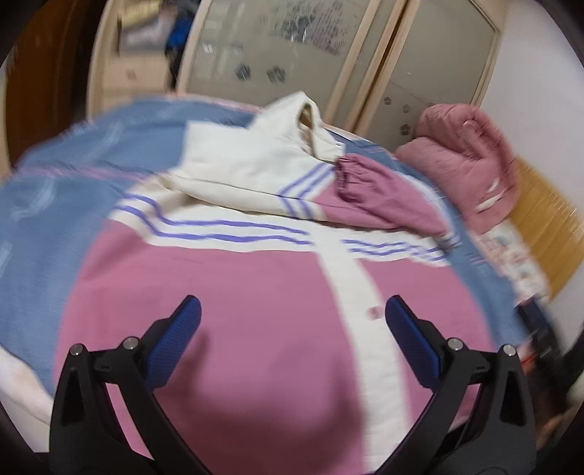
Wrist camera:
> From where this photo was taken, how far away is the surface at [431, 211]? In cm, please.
approx. 38.8 cm
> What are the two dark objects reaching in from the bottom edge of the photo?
The gripper's fingers
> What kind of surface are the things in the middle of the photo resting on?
They are resting on a surface covered with blue fabric.
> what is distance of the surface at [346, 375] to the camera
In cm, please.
approx. 15.1 cm
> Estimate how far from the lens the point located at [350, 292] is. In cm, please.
approx. 22.7 cm
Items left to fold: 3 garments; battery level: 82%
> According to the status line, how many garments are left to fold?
3 garments
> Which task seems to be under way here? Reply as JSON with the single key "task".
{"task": "folding clothes"}
